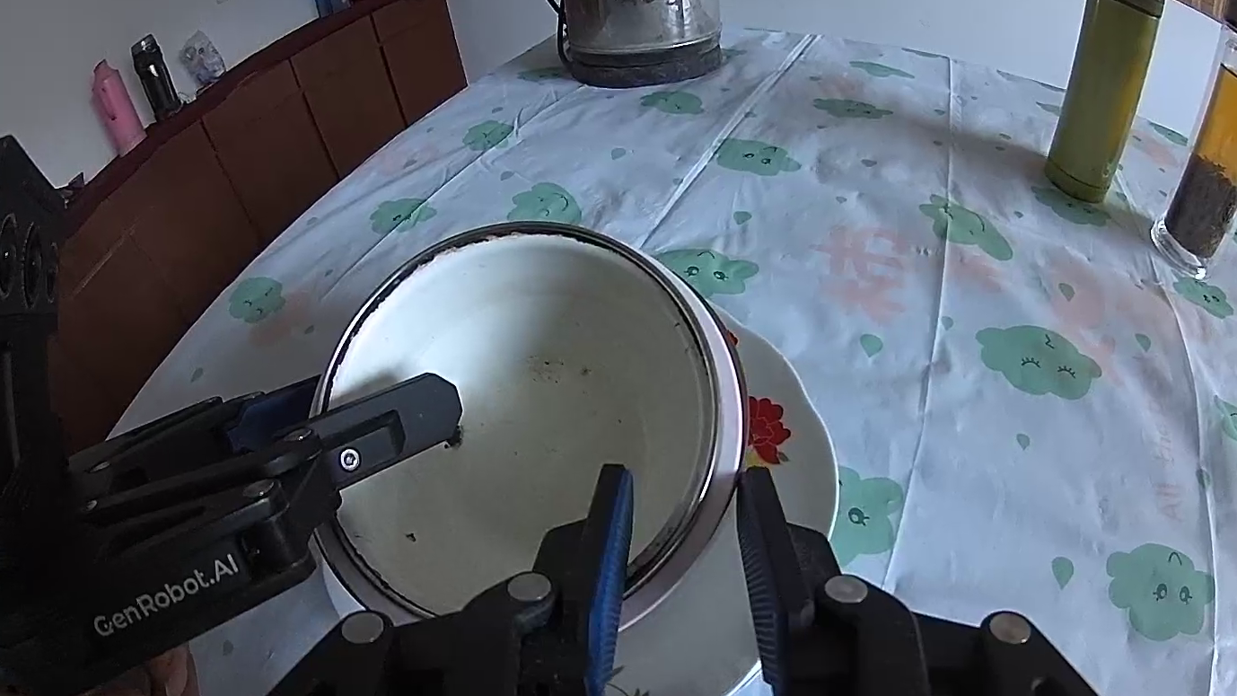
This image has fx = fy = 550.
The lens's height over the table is 0.19m.
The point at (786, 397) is 0.04m above the table.
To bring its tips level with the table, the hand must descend 0.07m.
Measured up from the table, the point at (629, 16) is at 0.06m.
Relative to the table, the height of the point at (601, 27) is 0.05m.
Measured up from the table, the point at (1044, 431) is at 0.00m.
